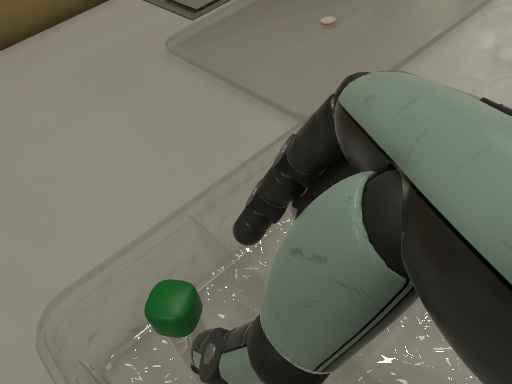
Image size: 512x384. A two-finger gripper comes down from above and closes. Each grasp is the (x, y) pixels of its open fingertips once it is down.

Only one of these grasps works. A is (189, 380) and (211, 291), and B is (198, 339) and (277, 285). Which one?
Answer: A

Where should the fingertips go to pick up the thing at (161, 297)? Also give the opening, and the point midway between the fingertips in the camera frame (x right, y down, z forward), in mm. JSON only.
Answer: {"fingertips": [[144, 358], [229, 305]], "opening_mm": 48, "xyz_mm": [-34, 70, 232]}

